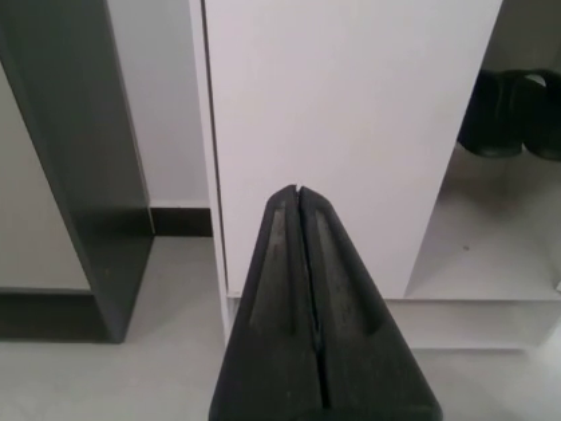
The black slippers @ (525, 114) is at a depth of 56 cm.
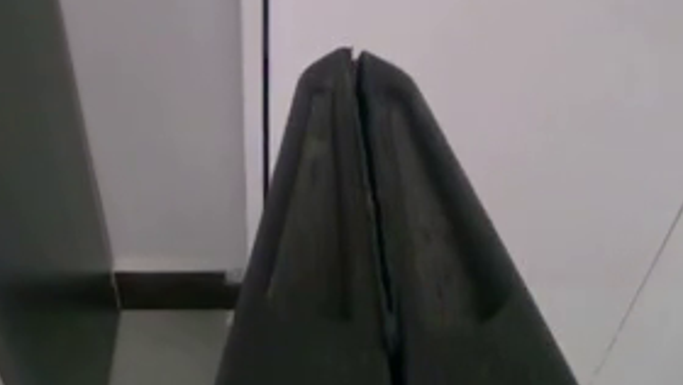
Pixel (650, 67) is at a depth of 42 cm.
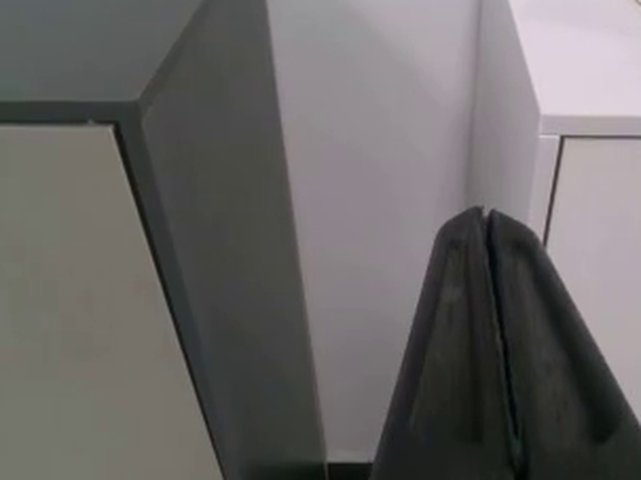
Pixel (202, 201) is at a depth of 45 cm.
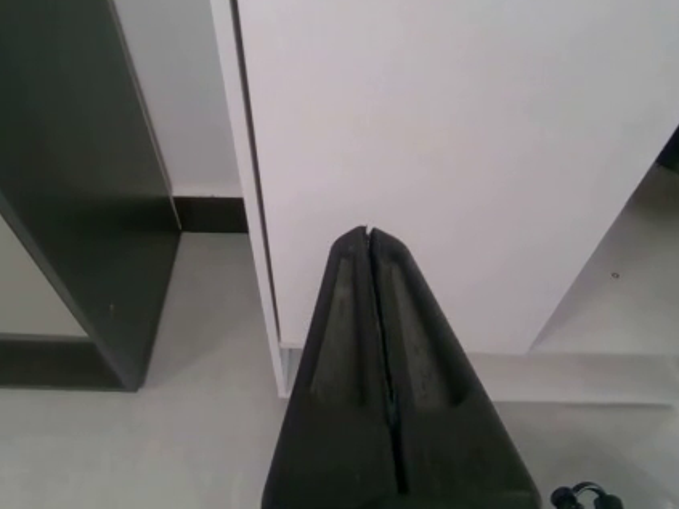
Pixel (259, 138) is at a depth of 33 cm.
